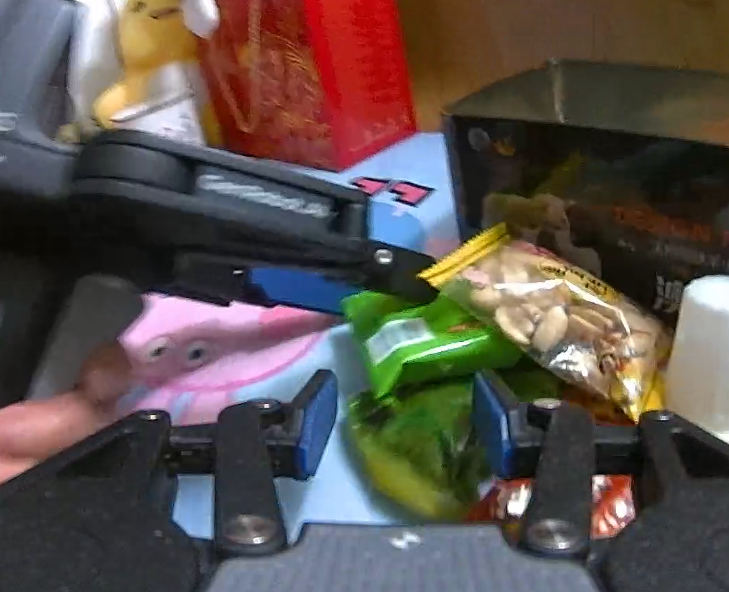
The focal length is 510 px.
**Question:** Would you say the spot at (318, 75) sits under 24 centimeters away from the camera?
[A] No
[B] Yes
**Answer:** [A] No

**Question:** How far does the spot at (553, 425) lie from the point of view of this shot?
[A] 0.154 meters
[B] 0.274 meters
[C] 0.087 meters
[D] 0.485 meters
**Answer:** [C] 0.087 meters

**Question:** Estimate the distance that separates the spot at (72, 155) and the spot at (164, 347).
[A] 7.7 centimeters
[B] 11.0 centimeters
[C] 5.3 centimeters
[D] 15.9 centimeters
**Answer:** [D] 15.9 centimeters

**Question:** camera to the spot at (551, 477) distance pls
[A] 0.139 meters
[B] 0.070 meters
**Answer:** [B] 0.070 meters

